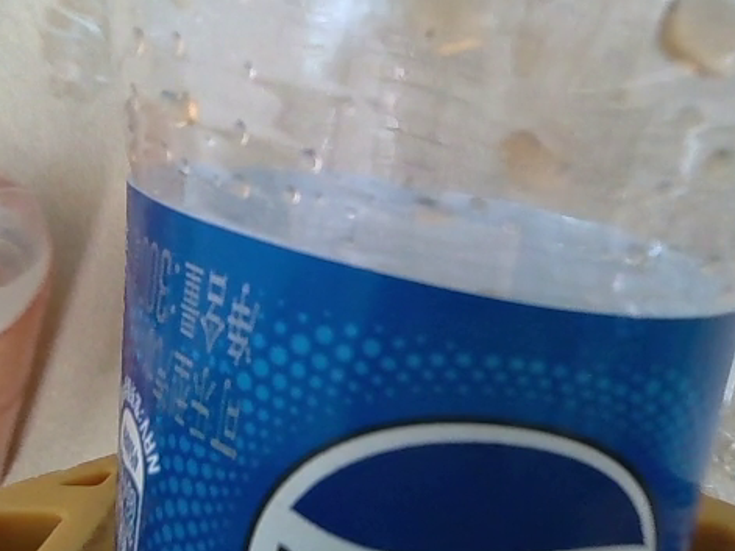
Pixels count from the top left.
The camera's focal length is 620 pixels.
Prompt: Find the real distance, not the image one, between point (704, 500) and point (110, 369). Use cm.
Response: roughly 11.1 cm

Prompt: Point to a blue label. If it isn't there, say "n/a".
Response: (428, 514)

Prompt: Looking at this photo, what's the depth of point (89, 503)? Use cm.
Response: roughly 7.3 cm

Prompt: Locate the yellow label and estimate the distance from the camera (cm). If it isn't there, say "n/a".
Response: n/a

